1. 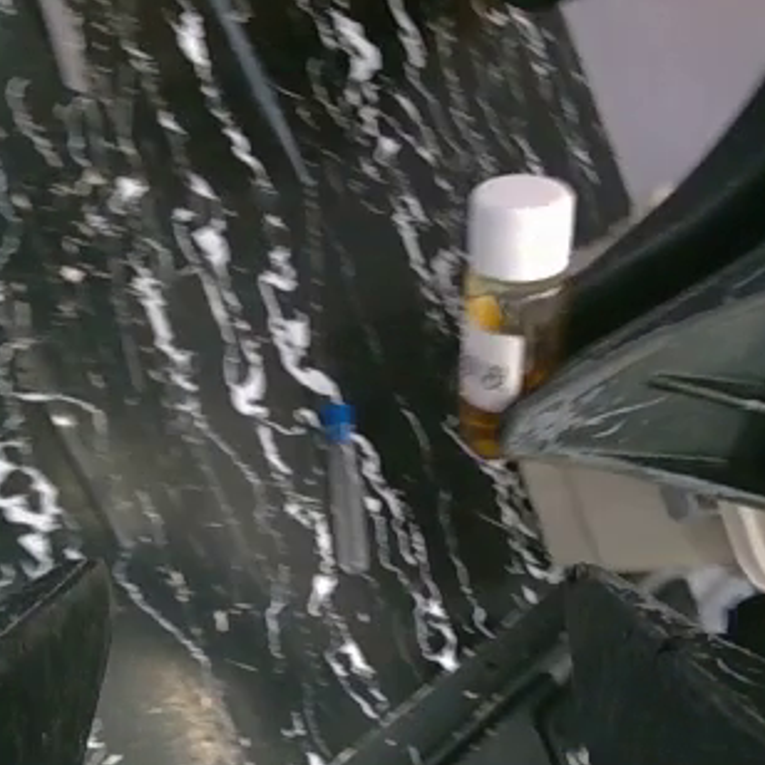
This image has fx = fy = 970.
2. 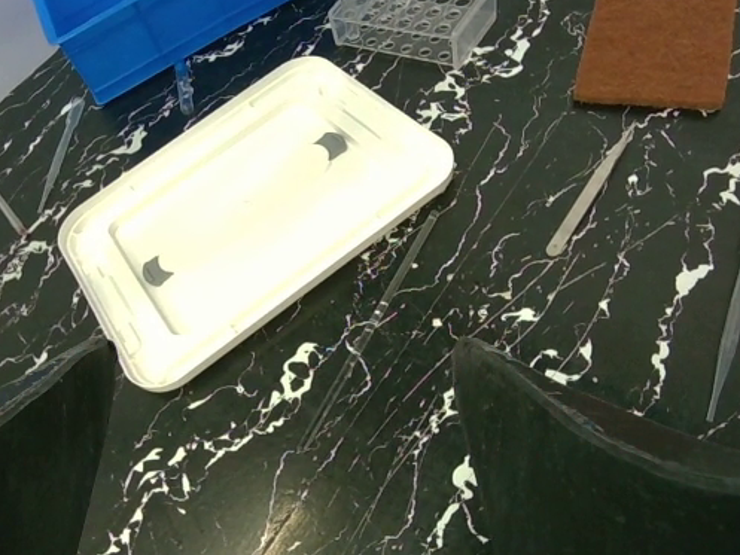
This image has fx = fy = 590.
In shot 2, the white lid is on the left.
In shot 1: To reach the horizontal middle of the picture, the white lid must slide left.
